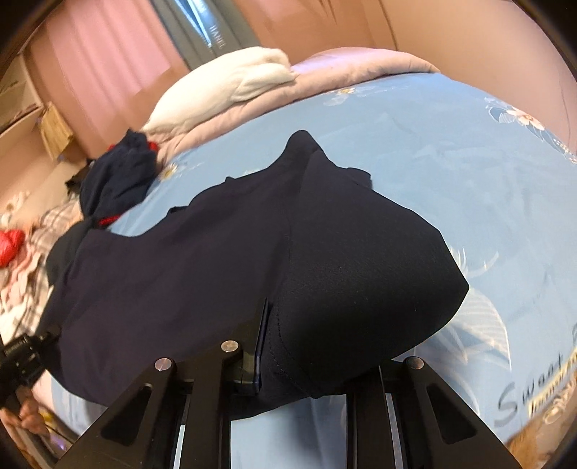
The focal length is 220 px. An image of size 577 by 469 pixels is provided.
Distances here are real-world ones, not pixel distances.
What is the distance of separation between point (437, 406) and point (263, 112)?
732 mm

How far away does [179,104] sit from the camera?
554 mm

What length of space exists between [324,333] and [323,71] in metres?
0.770

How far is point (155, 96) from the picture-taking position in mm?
985

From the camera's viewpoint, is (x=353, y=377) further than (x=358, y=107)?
No

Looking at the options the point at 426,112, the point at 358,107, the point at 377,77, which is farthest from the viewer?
the point at 377,77

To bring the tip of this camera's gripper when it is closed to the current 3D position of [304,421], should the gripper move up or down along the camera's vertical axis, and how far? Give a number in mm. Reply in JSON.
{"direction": "down", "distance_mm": 83}

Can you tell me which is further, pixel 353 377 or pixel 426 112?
pixel 426 112

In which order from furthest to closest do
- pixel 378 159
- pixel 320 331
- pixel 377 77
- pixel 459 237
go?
pixel 377 77 > pixel 378 159 > pixel 459 237 > pixel 320 331

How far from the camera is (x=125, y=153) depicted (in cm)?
50.9

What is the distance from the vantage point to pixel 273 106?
23.11 inches

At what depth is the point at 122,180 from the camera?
1.755 feet

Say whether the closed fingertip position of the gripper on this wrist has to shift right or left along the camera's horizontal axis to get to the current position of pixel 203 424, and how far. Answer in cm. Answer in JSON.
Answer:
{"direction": "left", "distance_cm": 2.3}

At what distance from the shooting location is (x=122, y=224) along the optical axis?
0.544 meters

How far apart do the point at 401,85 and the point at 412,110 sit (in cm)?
21.1

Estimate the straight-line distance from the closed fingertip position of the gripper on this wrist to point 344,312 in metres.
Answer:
0.074

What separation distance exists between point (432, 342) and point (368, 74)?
2.436ft

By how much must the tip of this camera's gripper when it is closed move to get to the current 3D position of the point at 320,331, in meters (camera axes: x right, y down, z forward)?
(0.008, -0.013, -0.069)

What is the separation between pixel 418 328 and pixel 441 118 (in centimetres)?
40.3

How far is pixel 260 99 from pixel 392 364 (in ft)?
2.360

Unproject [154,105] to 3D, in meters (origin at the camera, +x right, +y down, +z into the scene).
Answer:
(-0.860, -0.915, 1.027)

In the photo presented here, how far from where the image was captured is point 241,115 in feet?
1.943

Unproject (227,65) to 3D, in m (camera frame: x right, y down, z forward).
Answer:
(-0.188, -0.566, 0.502)

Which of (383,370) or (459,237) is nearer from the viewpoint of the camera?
(383,370)

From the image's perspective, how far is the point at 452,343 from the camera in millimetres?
115

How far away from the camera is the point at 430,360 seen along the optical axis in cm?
11.6

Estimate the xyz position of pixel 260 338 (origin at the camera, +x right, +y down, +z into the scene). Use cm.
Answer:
(-1.1, 3.7, 8.4)
